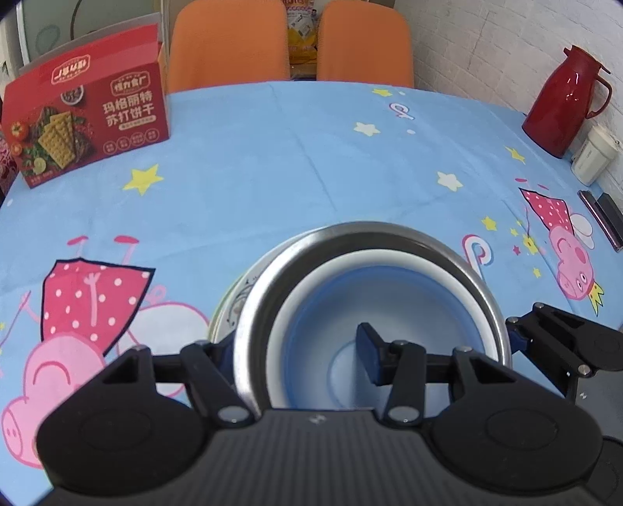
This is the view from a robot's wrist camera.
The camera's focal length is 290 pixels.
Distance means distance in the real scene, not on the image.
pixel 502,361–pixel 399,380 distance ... 0.084 m
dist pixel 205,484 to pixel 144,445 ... 0.017 m
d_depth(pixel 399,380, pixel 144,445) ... 0.033 m
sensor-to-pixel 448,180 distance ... 0.336 m
